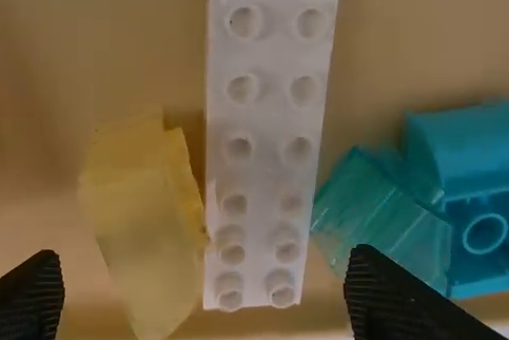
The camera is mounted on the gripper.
Input: How much further along its pointing direction must the tool tip go to reach the level of the white studded plate at (262, 139) (mm)? Tell me briefly.
Output: 30 mm forward.
Input: To get the teal brick at (475, 145) straight ahead of the gripper, up or down in its camera view? Tell me briefly.
Output: Up, in the camera frame.
Input: Where do I need to move, side to side and up and down, to be pointing at the white studded plate at (262, 139) (mm)? Answer in a sentence.
Output: Correction is 16 mm to the right and 18 mm up.
Input: Measured only along the gripper's pointing direction, how far away from the fingertips is the teal brick at (475, 145) (mm)? Tell me briefly.
Output: About 28 mm along the axis.
Input: Distance between end-effector fingertips and the pale yellow sloped block at (141, 230) (mm)? Tell me briefly.
Output: About 20 mm.
Input: Is the teal brick at (475, 145) right of the gripper or left of it? Answer in a sentence.
Output: Pretty sure it's right.
